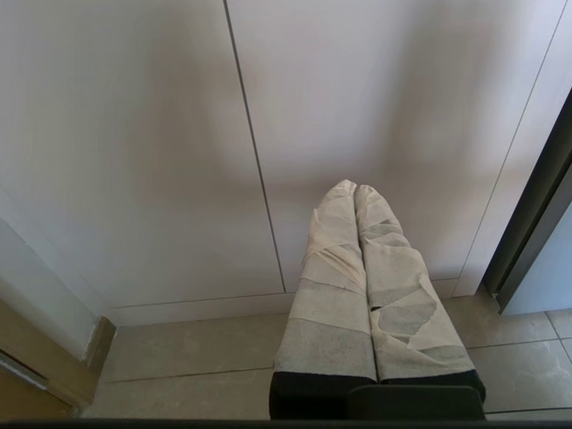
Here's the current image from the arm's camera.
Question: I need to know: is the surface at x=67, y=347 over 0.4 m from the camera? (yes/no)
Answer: Yes

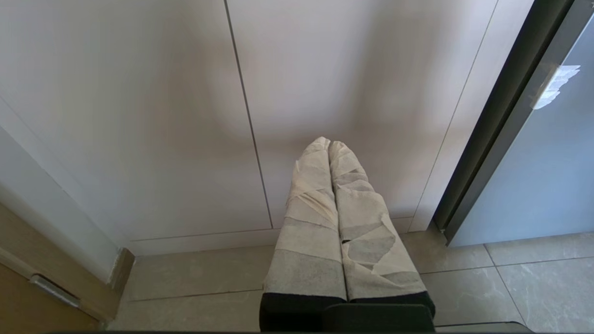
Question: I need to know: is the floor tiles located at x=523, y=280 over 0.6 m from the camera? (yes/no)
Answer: Yes

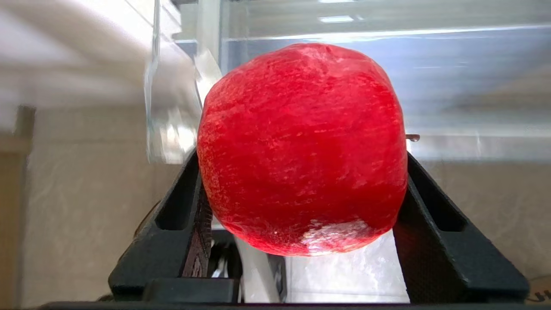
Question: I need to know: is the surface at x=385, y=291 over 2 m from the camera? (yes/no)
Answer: No

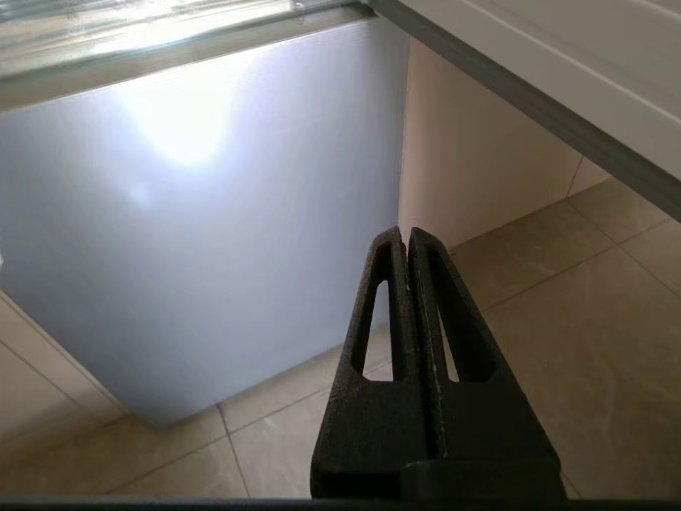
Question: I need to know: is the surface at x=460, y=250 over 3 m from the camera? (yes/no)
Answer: No

